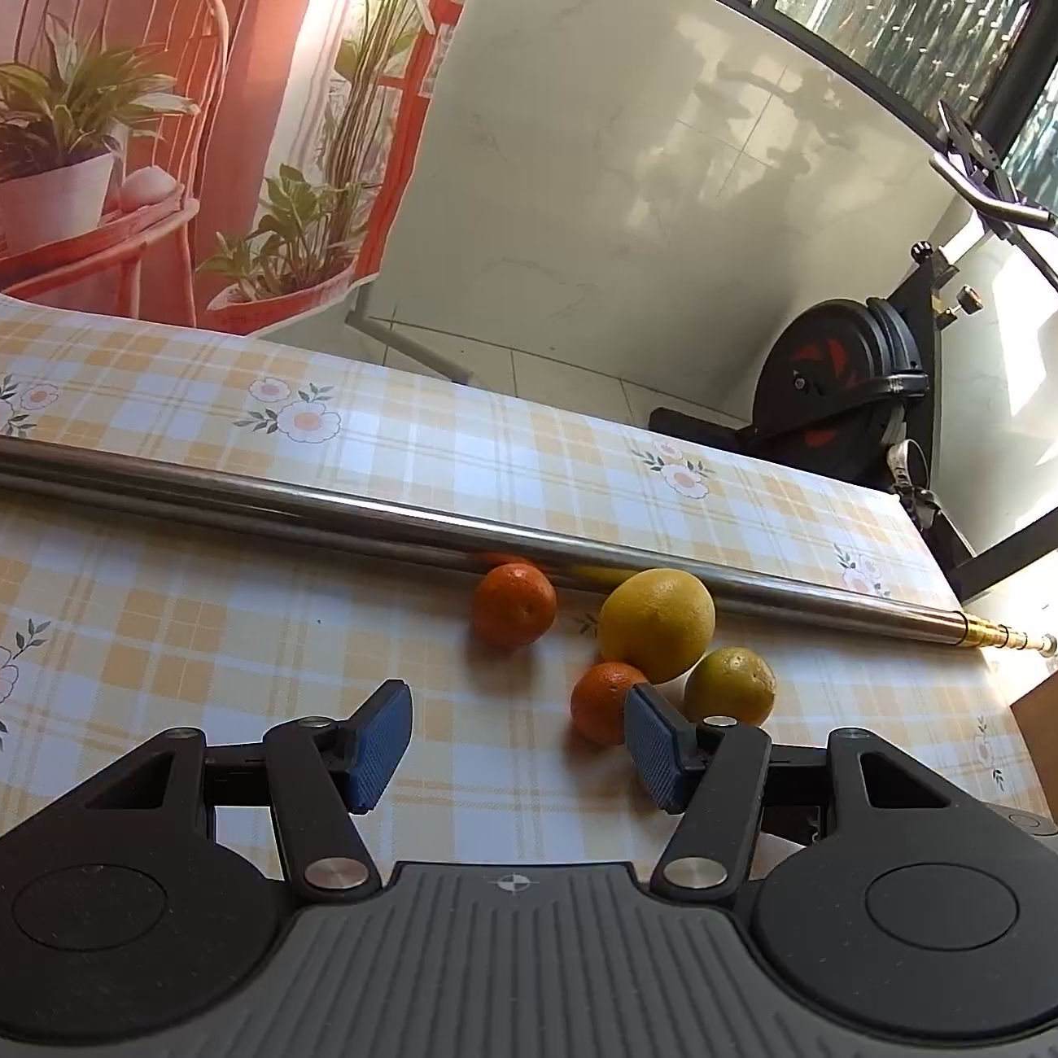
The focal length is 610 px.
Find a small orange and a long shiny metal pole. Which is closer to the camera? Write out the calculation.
Small orange: pixel (515, 604), depth ~ 27.3 cm
Long shiny metal pole: pixel (121, 483), depth ~ 24.4 cm
Depths: 24.4 < 27.3
Answer: long shiny metal pole
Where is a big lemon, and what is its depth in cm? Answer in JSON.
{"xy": [659, 618], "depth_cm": 27.1}
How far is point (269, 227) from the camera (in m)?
0.74
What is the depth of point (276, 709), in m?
0.23
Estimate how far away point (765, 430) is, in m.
1.32
